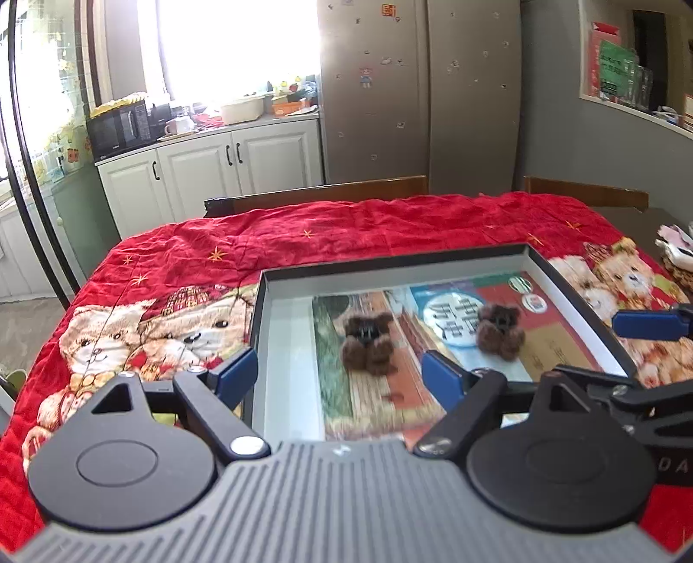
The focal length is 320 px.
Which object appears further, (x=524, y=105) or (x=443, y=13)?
(x=524, y=105)

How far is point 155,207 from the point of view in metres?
1.638

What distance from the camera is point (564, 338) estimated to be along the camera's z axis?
265mm

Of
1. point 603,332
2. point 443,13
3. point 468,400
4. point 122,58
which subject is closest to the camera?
point 468,400

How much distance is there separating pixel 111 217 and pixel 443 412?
7.474 feet

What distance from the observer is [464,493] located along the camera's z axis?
45 mm

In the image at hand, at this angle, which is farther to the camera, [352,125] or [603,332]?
[352,125]

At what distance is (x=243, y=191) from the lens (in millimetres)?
1668

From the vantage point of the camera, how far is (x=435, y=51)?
1.041m

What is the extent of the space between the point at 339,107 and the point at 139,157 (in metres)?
1.166

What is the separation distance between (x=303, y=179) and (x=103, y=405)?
169.9cm

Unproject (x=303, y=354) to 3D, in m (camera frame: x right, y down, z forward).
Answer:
(-0.036, 0.072, 0.283)

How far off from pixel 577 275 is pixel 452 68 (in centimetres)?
114.0

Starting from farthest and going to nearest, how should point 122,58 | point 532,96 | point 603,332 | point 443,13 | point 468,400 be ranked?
point 122,58 > point 532,96 > point 443,13 > point 603,332 > point 468,400

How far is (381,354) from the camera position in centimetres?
24.8

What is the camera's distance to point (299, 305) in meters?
0.333

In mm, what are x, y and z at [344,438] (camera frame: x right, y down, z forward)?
(0, 118, 211)

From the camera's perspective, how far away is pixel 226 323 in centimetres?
32.6

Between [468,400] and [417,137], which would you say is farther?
[417,137]

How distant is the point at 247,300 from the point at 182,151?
5.024 ft

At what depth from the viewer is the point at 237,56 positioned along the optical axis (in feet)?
5.267

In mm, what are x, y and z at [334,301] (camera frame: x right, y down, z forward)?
(-9, 27, 335)

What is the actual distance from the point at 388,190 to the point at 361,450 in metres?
0.606
